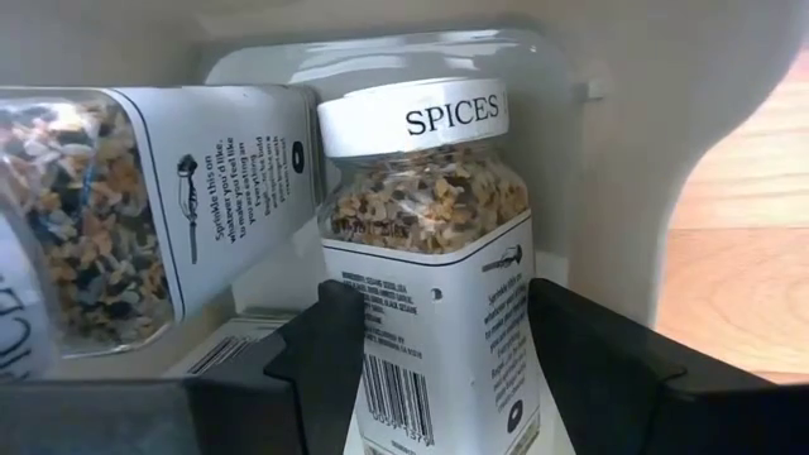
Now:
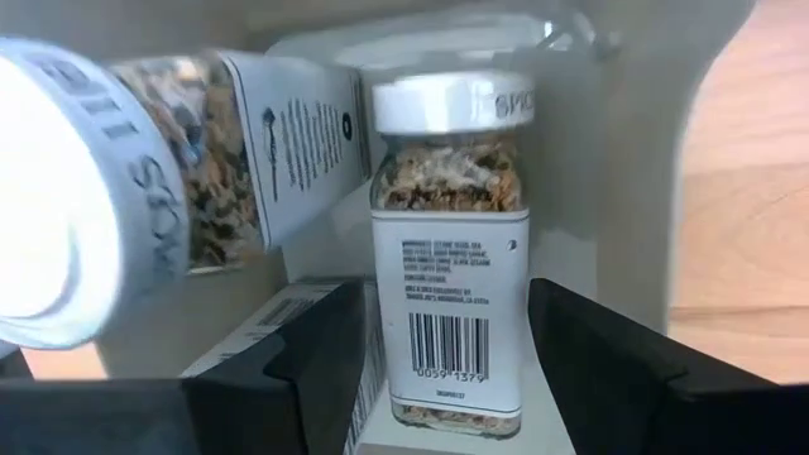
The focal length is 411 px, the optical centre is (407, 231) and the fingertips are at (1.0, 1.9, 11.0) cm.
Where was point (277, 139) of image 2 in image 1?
[199, 190]
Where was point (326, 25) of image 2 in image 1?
[286, 40]
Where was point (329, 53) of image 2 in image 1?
[288, 71]
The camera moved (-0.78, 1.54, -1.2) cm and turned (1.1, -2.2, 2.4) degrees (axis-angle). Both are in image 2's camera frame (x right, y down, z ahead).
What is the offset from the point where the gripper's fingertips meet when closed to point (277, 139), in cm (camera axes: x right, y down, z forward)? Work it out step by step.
In image 1: (199, 190)
Lens distortion: small
Corrected for the turn = (199, 190) rotated by (-1.1, 2.2, -2.4) degrees = (217, 207)
Shift in y = 207 - 139 = 68 px
Pixels from centre = 207 - 231 = -24 px
Depth = (focal length * move down - pixels from centre * move ahead) / shift = (411 * 1.54 - (-24) * (-1.2)) / 68 = (632.94 - 28.8) / 68 = 604.14 / 68 = 8.9 cm
Right of the camera = (x - centre x) * depth / focal length = (277 - 407) * 8.9 / 411 = -2.8 cm
Down from the camera = (y - centre y) * depth / focal length = (139 - 231) * 8.9 / 411 = -2.0 cm
Offset = (right, down, depth) - fingertips = (-2.8, -2.0, 8.9) - (1.0, 1.9, 11.0) = (-3.8, -3.9, -2.1) cm
Would closing now pinch that exact spot? no
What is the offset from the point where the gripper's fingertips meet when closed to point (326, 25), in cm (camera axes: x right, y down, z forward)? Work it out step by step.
In image 1: (286, 40)
Lens distortion: small
Corrected for the turn = (286, 40) rotated by (-1.1, 2.2, -2.4) degrees = (296, 56)
Shift in y = 56 - 25 = 31 px
Pixels from centre = 56 - 231 = -175 px
Depth = (focal length * move down - pixels from centre * move ahead) / shift = (411 * 1.54 - (-175) * (-1.2)) / 31 = (632.94 - 210) / 31 = 422.94 / 31 = 13.6 cm
Right of the camera = (x - centre x) * depth / focal length = (326 - 407) * 13.6 / 411 = -2.7 cm
Down from the camera = (y - centre y) * depth / focal length = (25 - 231) * 13.6 / 411 = -6.8 cm
Offset = (right, down, depth) - fingertips = (-2.7, -6.8, 13.6) - (1.0, 1.9, 11.0) = (-3.7, -8.7, 2.6) cm
Would closing now pinch that exact spot? no
